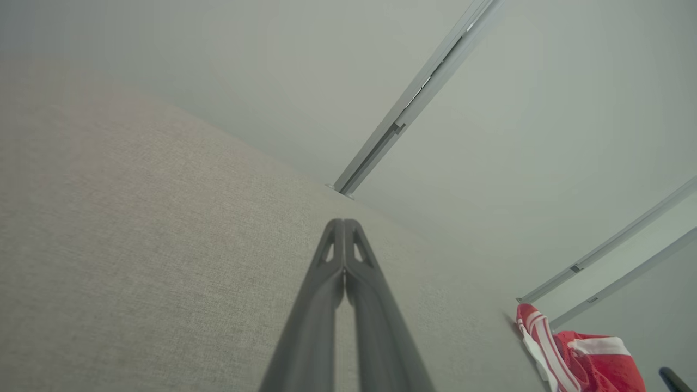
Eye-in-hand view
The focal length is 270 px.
| deeper of pixel (145, 345) and pixel (360, 87) | pixel (360, 87) |
| pixel (179, 188) observed depth | 25.0 cm |
| camera depth of pixel (130, 63) | 59.6 cm |
| pixel (133, 13) depth | 54.6 cm |
| pixel (344, 129) range from camera | 72.8 cm |
| 3D dist pixel (145, 345) to pixel (133, 13) | 72.6 cm |
